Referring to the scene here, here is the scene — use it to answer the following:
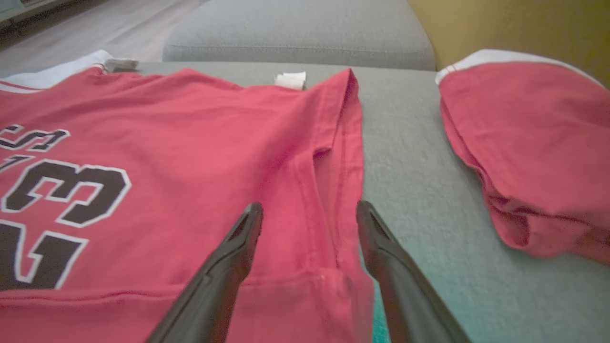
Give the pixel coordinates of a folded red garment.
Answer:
[533,143]

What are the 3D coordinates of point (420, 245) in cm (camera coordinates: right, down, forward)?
(6.2, 3.0, 12.7)

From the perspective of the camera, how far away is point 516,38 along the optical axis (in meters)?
0.321

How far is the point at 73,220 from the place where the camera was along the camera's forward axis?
0.127 meters

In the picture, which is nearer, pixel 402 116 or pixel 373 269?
pixel 373 269

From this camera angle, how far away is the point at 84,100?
0.626 ft

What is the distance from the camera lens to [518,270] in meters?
0.119

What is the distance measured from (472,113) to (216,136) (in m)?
0.187

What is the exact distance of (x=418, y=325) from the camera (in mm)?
58

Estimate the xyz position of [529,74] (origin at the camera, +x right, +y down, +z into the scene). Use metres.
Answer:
(0.156, -0.081, 0.156)

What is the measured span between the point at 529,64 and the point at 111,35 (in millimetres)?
2080

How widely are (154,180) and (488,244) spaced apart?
0.201 metres

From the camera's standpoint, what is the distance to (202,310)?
6.1 cm

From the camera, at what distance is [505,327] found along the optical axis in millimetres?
104

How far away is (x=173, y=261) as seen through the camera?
11.7cm

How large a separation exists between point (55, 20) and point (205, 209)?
112.91 inches

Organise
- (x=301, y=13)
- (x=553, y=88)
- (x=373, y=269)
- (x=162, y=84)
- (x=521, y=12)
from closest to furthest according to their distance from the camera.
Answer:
1. (x=373, y=269)
2. (x=553, y=88)
3. (x=162, y=84)
4. (x=521, y=12)
5. (x=301, y=13)

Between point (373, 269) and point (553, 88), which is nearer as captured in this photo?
point (373, 269)
